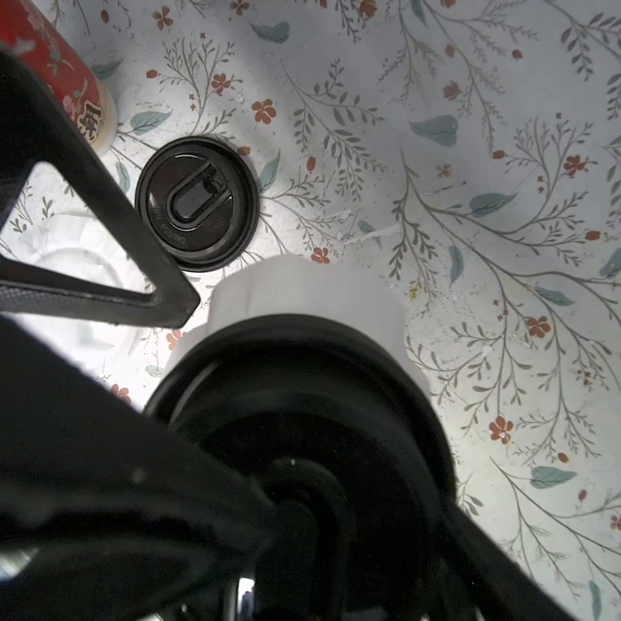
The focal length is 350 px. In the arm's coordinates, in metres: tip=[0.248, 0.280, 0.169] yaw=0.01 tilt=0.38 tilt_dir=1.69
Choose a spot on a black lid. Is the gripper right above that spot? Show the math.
Black lid: at (198, 192)
Where the gripper would land: (287, 356)
Error right in the picture ≈ -0.059 m
Error up in the picture ≈ 0.107 m
Picture right, in the arm's axes = (cos(yaw), sin(yaw)) = (cos(0.01), sin(0.01)) = (1.000, 0.010)
Picture up, in the arm's axes = (-sin(yaw), cos(yaw)) = (-0.010, 1.000)
Move = error right × picture right + error up × picture up = -0.059 × (1.000, 0.010) + 0.107 × (-0.010, 1.000) = (-0.060, 0.106) m
Target = tip + move = (0.248, 0.280) + (-0.060, 0.106) = (0.188, 0.386) m
Distance to move = √((-0.060)² + 0.106²) = 0.122 m
Lined up (within 0.02 m)? 0.122 ≥ 0.02, so no
